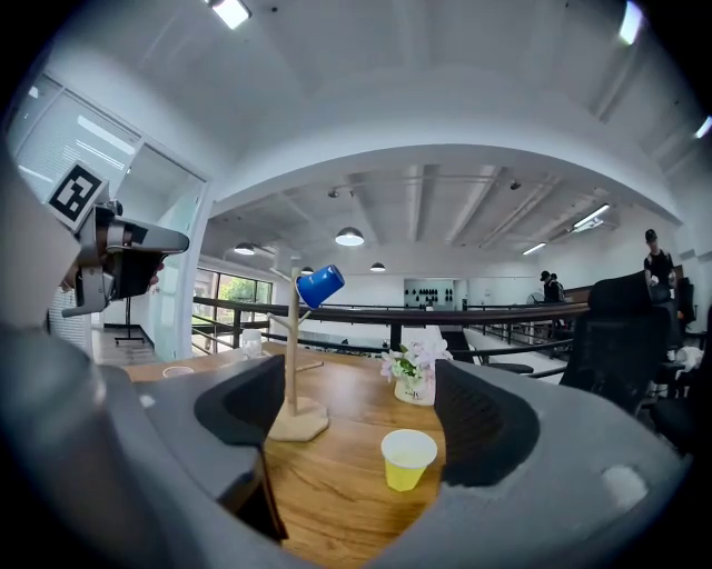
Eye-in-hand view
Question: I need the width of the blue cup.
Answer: 5.3 cm

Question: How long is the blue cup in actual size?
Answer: 8.1 cm

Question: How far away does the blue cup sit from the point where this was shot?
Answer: 29.4 cm

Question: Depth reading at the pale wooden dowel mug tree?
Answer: 28.6 cm

